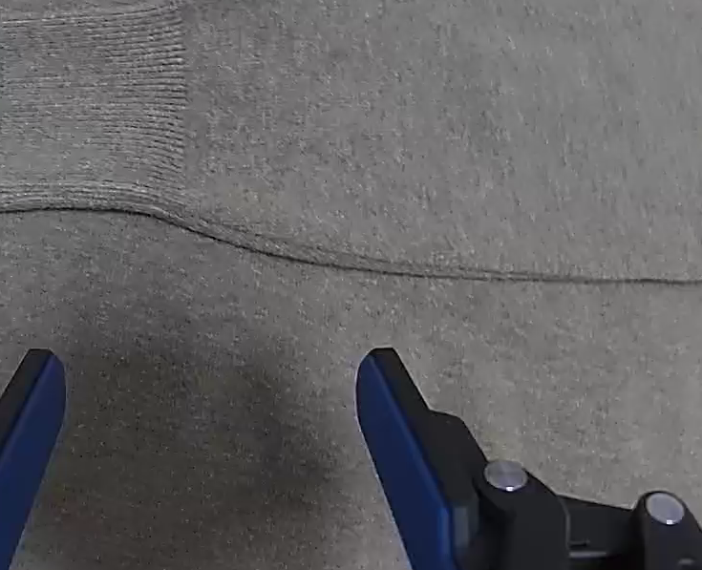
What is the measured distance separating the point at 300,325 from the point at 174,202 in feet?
0.207

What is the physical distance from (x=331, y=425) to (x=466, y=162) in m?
0.112

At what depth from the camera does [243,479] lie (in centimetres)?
20.4

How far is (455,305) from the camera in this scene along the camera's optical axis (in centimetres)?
22.6

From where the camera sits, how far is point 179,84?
0.200 metres

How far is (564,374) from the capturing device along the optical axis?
0.239m

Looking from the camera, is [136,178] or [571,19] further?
[571,19]

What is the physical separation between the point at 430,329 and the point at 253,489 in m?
0.088

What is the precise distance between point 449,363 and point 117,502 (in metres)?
0.135

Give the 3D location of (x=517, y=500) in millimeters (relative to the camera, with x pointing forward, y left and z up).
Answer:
(78, -25, -31)

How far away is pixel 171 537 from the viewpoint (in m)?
0.197

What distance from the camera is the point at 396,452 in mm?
98

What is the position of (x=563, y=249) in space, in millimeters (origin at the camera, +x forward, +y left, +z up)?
(237, -91, 12)

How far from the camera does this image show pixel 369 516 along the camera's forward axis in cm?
21.4

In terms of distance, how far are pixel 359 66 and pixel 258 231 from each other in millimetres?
75

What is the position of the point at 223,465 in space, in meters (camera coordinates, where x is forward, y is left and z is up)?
(0.203, 0.043, -0.066)

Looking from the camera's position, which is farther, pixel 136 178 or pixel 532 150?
pixel 532 150

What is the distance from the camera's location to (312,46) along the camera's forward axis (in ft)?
0.691

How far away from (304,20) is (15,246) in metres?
0.140

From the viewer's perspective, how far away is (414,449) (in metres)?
0.092

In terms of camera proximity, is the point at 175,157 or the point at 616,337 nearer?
the point at 175,157
